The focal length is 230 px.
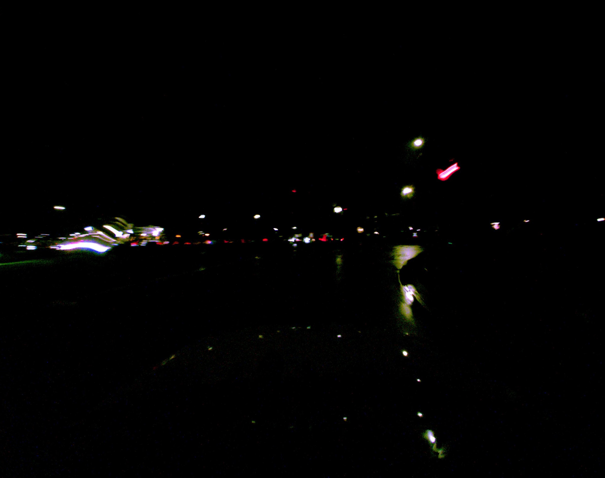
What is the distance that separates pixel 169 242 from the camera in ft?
211

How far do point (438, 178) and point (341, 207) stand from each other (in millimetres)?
40920

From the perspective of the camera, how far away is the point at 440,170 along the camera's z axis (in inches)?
199

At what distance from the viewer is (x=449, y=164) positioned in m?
4.96

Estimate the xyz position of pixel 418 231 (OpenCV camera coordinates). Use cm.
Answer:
(2242, -127, 4525)

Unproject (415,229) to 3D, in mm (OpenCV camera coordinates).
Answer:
(21800, -1575, 45497)

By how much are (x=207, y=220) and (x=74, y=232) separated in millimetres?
25310

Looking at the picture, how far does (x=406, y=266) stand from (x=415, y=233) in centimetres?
3976

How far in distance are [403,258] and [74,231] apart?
4702 centimetres

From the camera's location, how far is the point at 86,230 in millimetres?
35963

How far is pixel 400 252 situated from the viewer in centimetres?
1812

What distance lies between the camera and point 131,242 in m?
57.7

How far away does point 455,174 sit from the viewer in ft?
15.8

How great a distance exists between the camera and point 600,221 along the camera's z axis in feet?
24.6

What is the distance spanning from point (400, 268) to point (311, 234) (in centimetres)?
3588

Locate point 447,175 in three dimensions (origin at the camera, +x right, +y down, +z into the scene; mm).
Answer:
(3102, -1352, 4983)

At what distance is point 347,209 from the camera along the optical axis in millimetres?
45425
